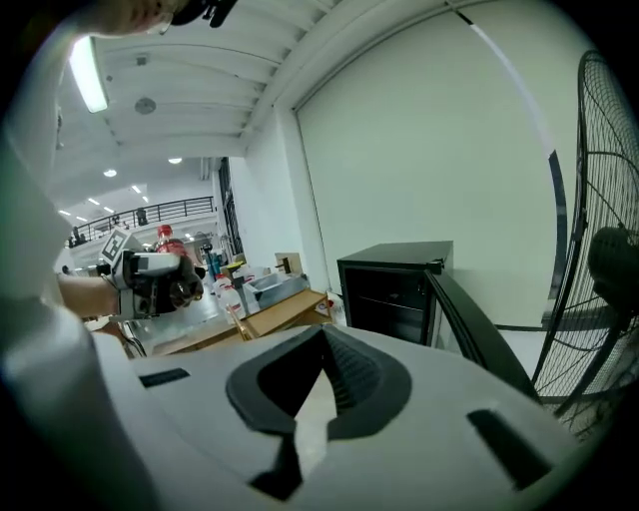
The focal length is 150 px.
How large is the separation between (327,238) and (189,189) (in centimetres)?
797.6

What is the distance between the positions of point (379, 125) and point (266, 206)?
4.946 feet

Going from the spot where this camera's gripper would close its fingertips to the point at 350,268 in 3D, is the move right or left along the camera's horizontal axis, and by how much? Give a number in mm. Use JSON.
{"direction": "right", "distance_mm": 136}

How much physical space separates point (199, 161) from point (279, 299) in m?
7.628

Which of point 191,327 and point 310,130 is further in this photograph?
point 191,327

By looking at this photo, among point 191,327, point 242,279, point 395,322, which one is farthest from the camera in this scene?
point 242,279

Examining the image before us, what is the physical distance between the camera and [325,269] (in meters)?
1.569

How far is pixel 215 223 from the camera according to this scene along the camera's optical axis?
6.337 metres

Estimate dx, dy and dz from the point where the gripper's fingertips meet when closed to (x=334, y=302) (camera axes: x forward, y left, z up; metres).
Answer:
(1.232, -0.150, -0.420)

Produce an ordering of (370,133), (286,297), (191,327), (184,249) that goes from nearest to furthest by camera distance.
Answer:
(184,249), (370,133), (286,297), (191,327)

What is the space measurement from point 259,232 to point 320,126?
5.331ft

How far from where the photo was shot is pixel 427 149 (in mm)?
652

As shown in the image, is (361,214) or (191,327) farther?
(191,327)

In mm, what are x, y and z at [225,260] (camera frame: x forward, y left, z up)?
(5746, 3972, -401)

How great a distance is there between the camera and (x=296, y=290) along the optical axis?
133.3 cm

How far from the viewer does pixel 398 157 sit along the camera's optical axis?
31.12 inches

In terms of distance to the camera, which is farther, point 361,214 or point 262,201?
point 262,201

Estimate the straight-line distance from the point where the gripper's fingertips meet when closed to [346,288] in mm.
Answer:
528

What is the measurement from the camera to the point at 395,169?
0.831 metres

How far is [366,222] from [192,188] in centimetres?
832.6

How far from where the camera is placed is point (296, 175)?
1370 millimetres

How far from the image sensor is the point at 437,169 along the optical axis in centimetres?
65.0

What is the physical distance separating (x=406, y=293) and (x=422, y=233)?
520mm

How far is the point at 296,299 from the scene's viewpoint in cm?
119.7

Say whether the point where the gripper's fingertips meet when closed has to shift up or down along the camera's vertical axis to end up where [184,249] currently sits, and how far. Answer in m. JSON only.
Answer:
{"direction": "up", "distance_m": 0.058}

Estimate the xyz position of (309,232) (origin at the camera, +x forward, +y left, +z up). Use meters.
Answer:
(1.455, 0.101, 0.190)

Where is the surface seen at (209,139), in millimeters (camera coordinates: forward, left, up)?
(1663, 1675, 1710)
